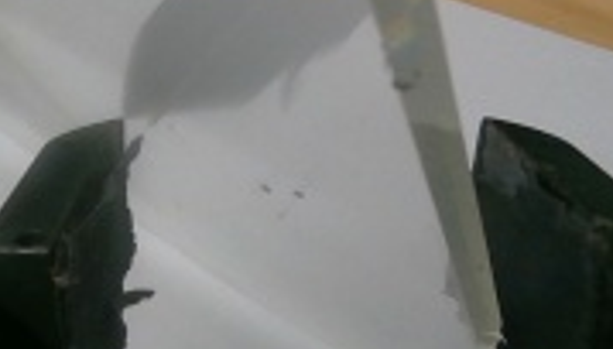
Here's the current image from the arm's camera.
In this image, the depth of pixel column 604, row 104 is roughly 10.9 inches.
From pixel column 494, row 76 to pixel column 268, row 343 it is 5.7 inches.
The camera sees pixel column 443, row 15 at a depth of 12.8 inches.
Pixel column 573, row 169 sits 3.6 inches from the camera.
